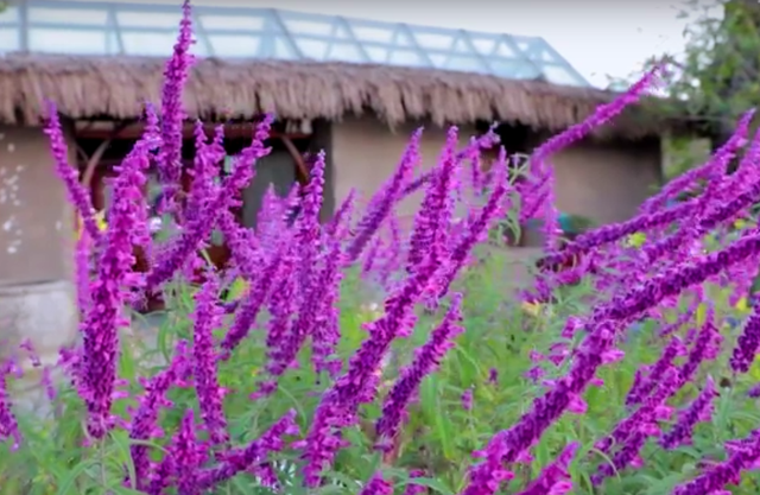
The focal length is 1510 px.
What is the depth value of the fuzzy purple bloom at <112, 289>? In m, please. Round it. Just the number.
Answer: 1.2
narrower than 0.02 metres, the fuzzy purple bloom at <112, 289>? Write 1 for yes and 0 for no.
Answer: 0
